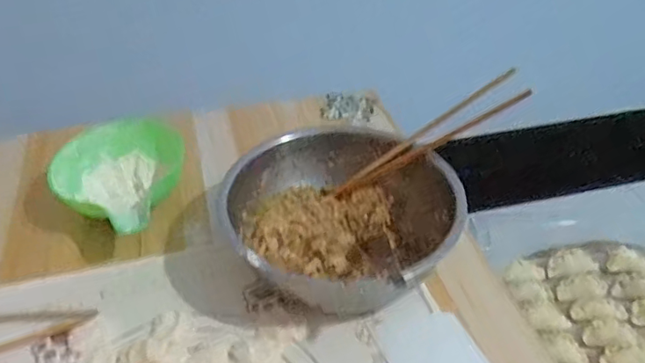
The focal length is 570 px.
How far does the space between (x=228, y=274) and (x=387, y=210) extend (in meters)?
0.18

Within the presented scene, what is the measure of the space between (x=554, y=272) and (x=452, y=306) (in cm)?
21.9

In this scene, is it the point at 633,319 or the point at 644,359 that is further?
the point at 633,319

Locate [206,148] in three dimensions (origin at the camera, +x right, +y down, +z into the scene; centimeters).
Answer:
(-15.2, -4.3, 74.7)

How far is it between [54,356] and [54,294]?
80 mm

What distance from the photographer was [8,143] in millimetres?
773

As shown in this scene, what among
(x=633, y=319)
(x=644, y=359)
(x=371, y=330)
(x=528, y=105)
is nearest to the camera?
(x=371, y=330)

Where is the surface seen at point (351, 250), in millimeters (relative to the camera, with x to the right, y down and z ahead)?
(29, 71, 577)

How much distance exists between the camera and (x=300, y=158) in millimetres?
630

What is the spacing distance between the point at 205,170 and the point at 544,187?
3.073 ft

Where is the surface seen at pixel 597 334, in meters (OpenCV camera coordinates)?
(0.295, 0.164, 0.604)

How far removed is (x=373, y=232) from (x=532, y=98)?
83.1cm

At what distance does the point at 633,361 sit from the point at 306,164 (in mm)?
391

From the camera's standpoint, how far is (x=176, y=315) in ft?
1.68

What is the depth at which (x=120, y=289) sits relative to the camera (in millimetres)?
547

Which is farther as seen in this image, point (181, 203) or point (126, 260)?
point (181, 203)

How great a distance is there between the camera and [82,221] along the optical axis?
637mm

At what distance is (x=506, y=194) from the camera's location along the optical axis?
4.680 ft

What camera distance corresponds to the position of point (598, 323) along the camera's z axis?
617 mm

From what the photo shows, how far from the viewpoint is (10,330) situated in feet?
1.68

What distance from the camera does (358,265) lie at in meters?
0.57

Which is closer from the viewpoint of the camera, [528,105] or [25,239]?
[25,239]

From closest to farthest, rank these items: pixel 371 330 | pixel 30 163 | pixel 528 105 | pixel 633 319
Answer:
1. pixel 371 330
2. pixel 633 319
3. pixel 30 163
4. pixel 528 105
